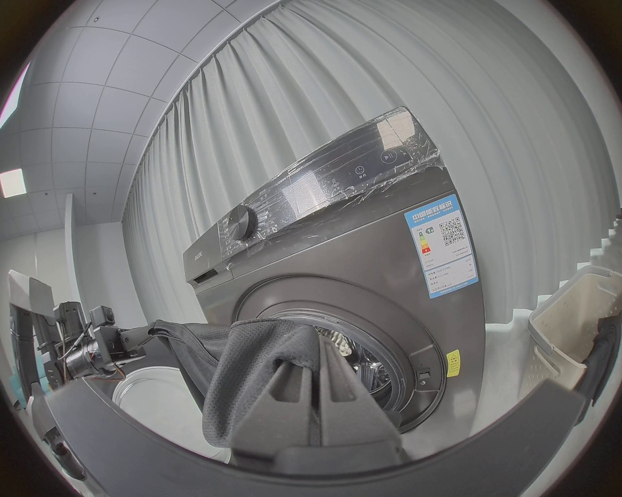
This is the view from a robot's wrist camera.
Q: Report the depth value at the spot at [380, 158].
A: 0.173 metres
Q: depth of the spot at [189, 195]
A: 1.101 metres
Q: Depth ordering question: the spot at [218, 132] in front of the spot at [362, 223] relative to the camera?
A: no
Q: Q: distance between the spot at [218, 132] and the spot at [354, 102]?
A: 0.953 metres
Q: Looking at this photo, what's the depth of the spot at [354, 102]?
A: 0.681 metres
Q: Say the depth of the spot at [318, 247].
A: 0.228 metres
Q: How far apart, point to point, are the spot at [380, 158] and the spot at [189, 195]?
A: 1.419 metres
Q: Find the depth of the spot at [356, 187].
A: 0.186 metres
